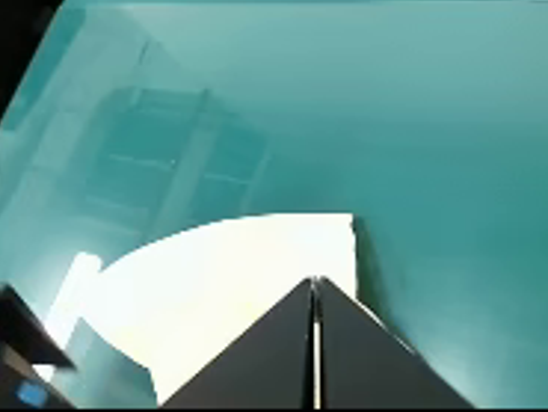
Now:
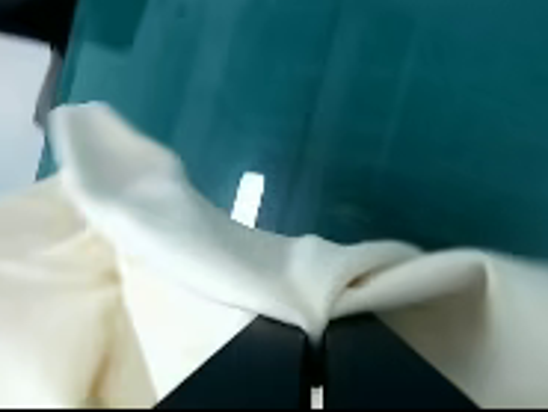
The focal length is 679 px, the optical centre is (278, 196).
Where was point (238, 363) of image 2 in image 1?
on the gripper
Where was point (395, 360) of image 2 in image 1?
on the gripper
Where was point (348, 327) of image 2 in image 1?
on the gripper
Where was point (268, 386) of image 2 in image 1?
on the gripper
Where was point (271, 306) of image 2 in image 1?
moved
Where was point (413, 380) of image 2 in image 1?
on the gripper
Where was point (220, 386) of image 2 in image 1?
on the gripper
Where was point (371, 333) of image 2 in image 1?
on the gripper
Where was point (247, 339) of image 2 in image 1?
on the gripper
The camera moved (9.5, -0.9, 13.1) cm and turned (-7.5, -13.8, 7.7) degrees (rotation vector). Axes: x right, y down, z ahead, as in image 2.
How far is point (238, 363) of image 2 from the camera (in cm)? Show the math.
In image 1: it moves with the camera, so can't triangulate
Depth ≈ 11.8 cm
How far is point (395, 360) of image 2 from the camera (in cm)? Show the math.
In image 1: it moves with the camera, so can't triangulate
Depth ≈ 12.1 cm
